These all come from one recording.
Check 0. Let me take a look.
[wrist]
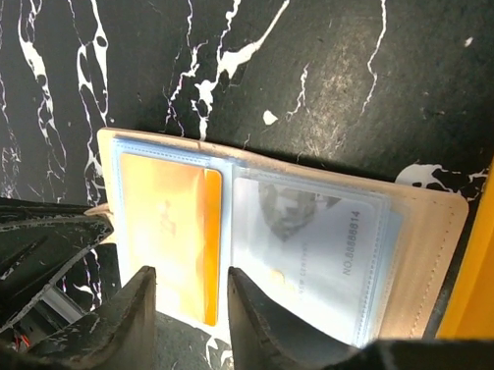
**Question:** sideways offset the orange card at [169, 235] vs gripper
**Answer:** left by 12 millimetres

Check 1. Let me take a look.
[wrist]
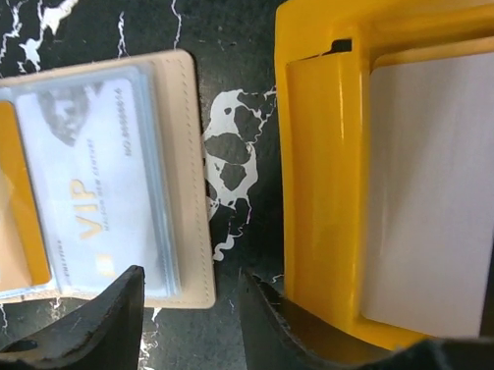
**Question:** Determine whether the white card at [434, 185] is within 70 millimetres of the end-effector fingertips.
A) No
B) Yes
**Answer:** A

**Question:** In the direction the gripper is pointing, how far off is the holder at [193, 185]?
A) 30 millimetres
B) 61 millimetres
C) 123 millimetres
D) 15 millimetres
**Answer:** A

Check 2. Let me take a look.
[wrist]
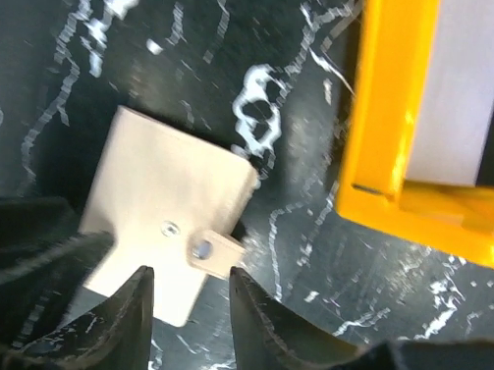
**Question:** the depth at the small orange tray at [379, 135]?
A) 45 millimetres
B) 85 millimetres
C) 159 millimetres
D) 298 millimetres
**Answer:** C

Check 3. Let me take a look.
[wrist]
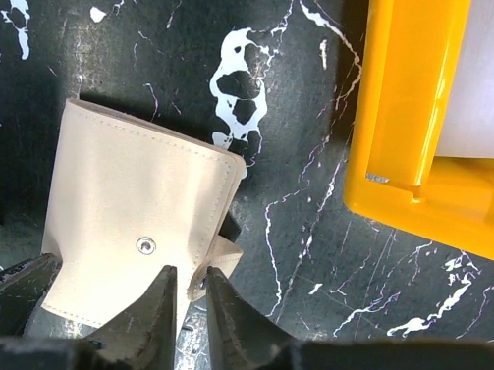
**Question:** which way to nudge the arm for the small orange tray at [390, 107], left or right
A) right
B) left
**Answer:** A

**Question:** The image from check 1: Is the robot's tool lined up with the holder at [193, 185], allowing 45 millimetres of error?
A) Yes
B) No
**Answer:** A

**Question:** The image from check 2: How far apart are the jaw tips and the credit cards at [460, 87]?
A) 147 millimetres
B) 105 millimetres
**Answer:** A

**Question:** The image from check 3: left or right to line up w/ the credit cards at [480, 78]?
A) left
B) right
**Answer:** B

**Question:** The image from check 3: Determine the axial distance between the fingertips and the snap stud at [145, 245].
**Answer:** 23 millimetres

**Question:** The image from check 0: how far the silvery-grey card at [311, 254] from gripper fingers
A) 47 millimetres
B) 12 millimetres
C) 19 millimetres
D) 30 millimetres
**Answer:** A

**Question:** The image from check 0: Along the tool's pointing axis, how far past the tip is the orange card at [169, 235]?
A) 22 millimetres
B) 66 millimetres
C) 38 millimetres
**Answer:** C

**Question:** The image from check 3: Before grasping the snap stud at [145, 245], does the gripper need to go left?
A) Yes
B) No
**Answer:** A

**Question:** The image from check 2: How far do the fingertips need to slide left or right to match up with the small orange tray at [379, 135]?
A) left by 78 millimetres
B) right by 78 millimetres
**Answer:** B

